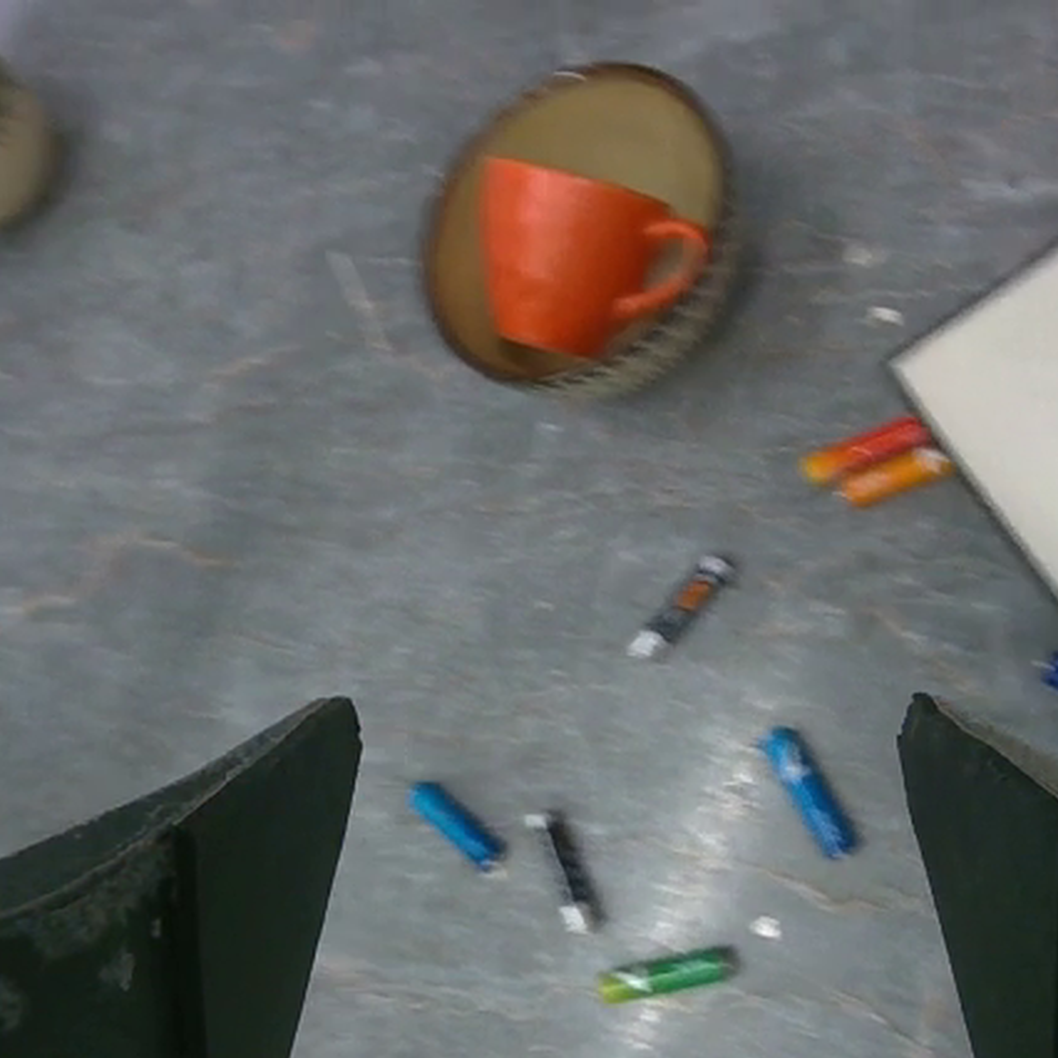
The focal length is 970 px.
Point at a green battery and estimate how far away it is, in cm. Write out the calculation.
Pixel: (706, 967)
Endpoints: (598, 988), (735, 961)
Size in the image = √((735 - 598)² + (988 - 961)²) = 140 px
Actual size ≈ 4.6 cm
Distance = focal length × actual size / size in the image = 970 × 4.6 / 140 = 31.9 cm
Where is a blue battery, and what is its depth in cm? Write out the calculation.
Pixel: (805, 783)
Endpoints: (773, 731), (845, 853)
Size in the image = √((845 - 773)² + (853 - 731)²) = 142 px
Actual size ≈ 4.2 cm
Distance = focal length × actual size / size in the image = 970 × 4.2 / 142 = 28.7 cm
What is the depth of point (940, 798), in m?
0.132
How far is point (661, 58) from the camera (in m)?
0.383
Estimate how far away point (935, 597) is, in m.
0.300
